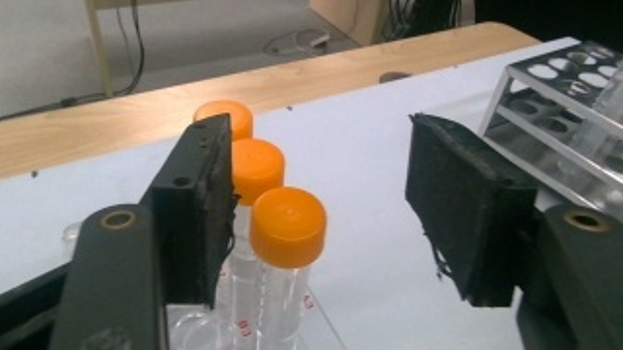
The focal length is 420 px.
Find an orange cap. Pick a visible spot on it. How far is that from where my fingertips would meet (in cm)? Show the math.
Where the fingertips would meet: at (315, 149), depth ~ 11.2 cm
Orange cap: at (289, 224), depth ~ 11.2 cm
Ahead = object depth - fingertip depth = 11.2 - 11.2 = 0.0 cm
Right of the fingertips ~ -0.7 cm
Down from the fingertips ~ 2.0 cm
Total distance = sqrt(ahead**2 + right**2 + down**2) = sqrt(0.0**2 + (-0.7)**2 + 2.0**2) = 2.1 cm
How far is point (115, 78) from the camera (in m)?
1.648
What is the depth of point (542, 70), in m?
0.293
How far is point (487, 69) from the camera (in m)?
0.445
